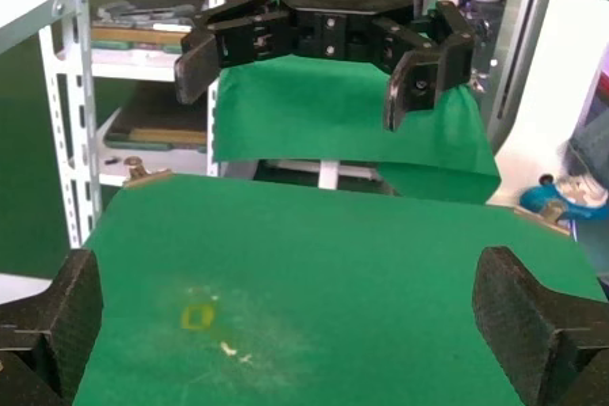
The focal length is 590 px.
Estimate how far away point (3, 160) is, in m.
2.46
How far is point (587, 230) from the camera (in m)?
2.13
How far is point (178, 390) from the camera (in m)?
0.51
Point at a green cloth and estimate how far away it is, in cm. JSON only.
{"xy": [300, 105], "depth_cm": 136.0}
